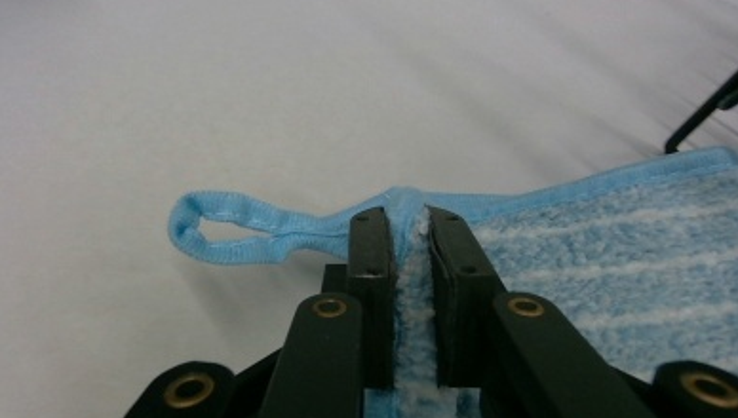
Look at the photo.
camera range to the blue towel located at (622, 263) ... 10cm.
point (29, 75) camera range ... 16cm.
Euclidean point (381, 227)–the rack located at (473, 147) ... Not in frame.
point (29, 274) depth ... 13cm.
